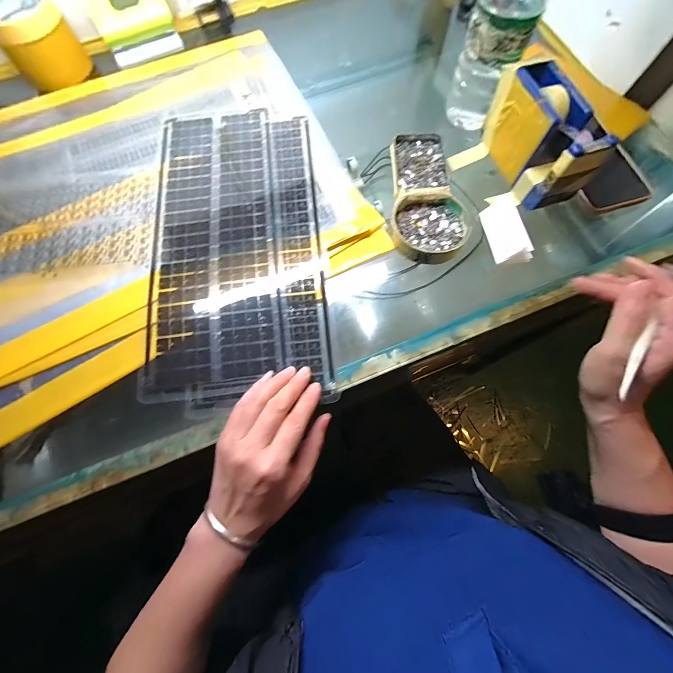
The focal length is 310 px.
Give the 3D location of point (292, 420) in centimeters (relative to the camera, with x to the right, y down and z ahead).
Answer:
(-3.6, 6.9, 25.7)

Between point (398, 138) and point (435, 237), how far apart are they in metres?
0.144

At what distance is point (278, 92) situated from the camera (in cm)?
42.6

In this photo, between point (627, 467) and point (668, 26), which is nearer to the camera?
point (627, 467)

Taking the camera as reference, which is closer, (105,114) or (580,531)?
(580,531)

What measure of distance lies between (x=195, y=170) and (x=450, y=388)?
3.231ft

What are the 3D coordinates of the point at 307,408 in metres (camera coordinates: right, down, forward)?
(-0.025, 0.062, 0.270)

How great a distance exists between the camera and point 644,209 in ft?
1.464

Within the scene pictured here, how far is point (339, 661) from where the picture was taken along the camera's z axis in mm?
174

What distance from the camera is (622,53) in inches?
15.71

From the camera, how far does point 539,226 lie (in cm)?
56.7

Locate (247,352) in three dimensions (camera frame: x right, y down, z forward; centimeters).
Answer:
(-8.8, 1.6, 30.8)

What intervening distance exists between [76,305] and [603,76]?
28.73 inches

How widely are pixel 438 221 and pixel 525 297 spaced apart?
0.402 feet

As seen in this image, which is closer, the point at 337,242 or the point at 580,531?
the point at 580,531

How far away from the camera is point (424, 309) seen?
2.345 ft

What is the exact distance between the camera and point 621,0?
1.244 ft

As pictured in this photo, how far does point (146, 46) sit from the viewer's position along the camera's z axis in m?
0.461

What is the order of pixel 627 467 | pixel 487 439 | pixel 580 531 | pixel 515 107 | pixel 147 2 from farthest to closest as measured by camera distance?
1. pixel 487 439
2. pixel 147 2
3. pixel 515 107
4. pixel 627 467
5. pixel 580 531

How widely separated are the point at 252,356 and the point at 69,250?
248 millimetres

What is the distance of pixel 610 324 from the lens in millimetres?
251

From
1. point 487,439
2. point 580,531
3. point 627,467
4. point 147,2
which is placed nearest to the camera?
point 580,531

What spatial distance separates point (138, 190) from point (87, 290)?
135 millimetres
